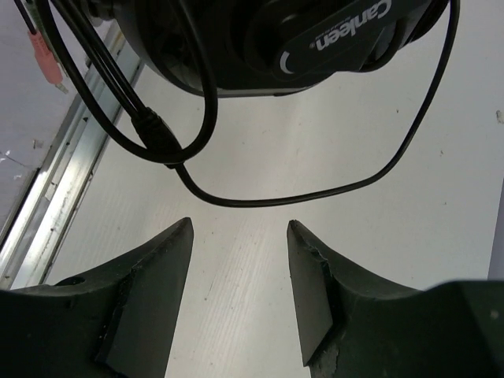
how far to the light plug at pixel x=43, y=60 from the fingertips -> Estimated at 26.8 centimetres.
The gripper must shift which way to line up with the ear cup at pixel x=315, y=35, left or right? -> Right.
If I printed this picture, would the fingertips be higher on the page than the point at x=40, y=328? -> Yes.
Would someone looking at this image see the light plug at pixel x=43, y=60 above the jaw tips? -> Yes.
